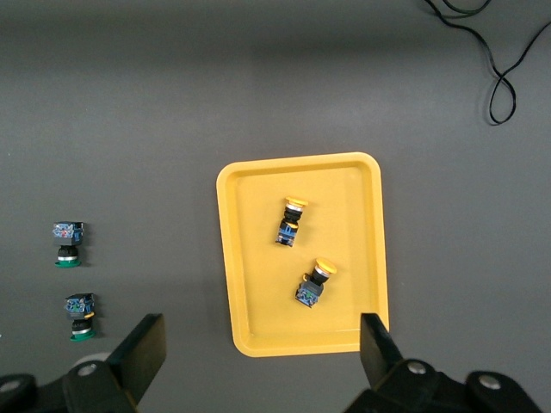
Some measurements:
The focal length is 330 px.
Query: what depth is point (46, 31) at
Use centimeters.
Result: Around 56.8 cm.
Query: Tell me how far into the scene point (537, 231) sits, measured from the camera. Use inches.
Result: Roughly 21.8 in.
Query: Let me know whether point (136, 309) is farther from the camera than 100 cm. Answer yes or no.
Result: no
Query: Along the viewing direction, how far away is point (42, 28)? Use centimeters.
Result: Roughly 56.8 cm.
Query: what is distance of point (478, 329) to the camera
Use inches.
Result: The camera is 22.7 in from point (478, 329).
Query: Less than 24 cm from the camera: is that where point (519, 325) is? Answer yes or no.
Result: no
